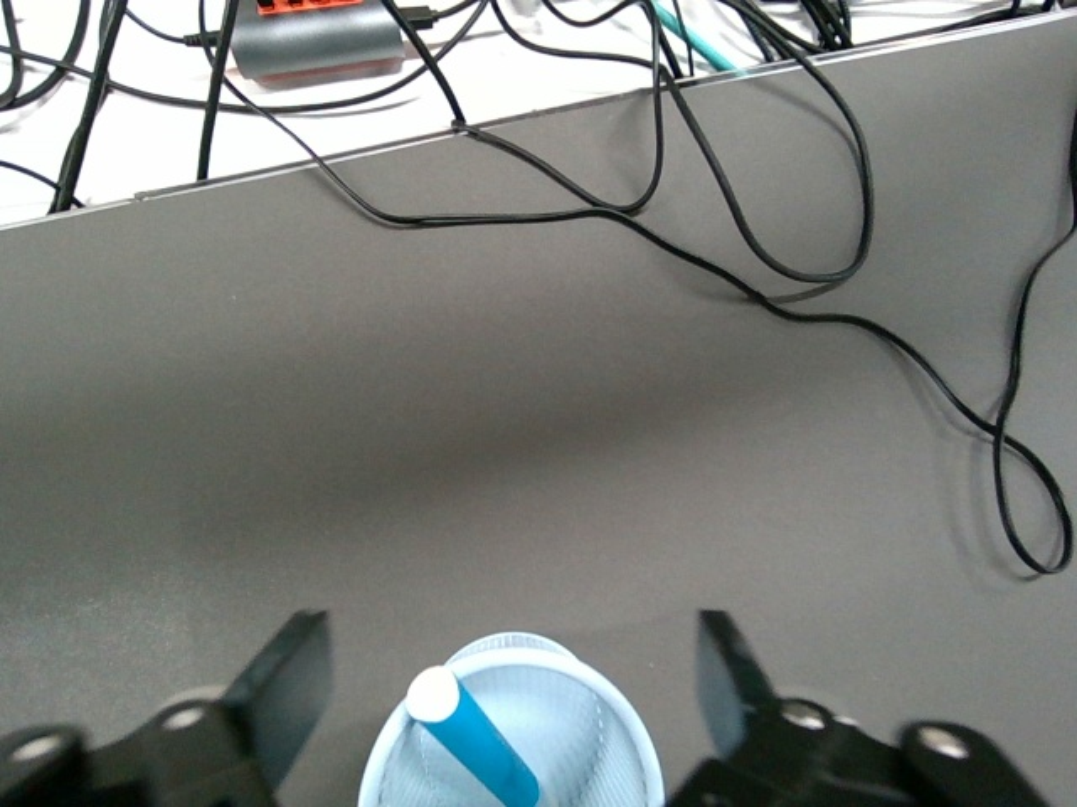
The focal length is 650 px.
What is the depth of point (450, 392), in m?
0.380
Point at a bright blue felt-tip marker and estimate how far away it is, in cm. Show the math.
Position in the image: (440, 701)
Endpoints: (457, 757), (494, 726)
Apparent size = sqrt((494 - 457)^2 + (757 - 726)^2) = 48 px
Actual size: about 1.3 cm
Distance = focal length * actual size / apparent size = 650 * 1.3 / 48 = 17.6 cm
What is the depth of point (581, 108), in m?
0.421
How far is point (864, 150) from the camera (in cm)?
42.2
